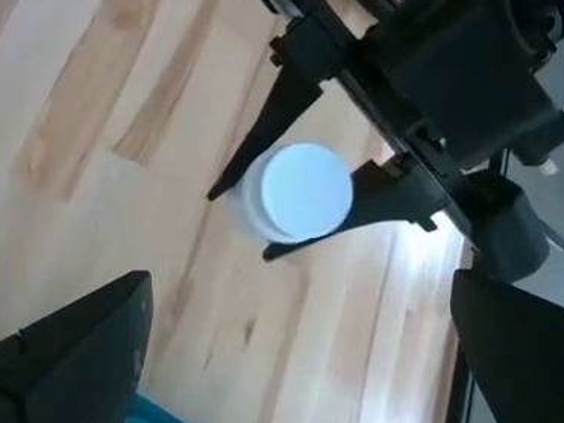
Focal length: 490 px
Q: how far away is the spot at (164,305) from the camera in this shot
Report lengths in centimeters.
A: 36.9 centimeters
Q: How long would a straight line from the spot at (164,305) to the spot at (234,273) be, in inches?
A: 2.6 inches
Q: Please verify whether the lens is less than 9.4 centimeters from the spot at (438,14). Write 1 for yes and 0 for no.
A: 0
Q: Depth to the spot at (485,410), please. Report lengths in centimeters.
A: 56.9 centimeters
